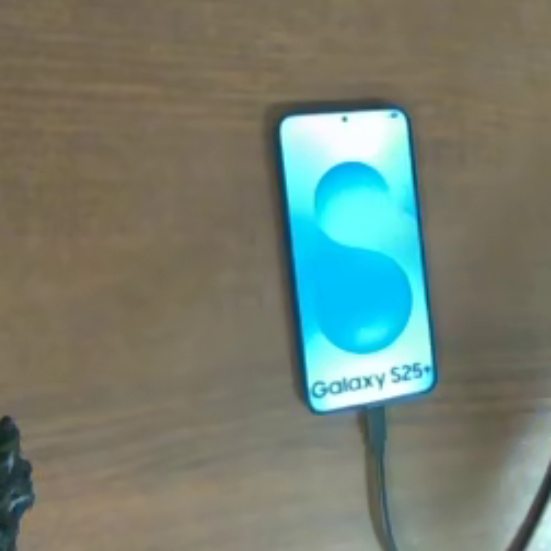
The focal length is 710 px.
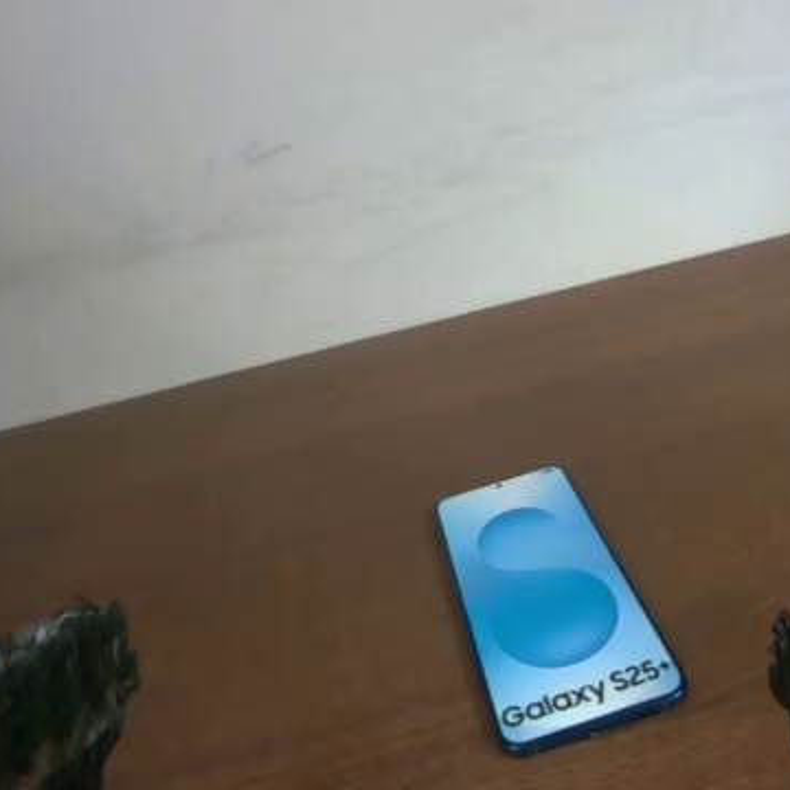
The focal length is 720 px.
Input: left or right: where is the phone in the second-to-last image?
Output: Right.
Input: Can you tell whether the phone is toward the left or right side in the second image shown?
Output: Right.
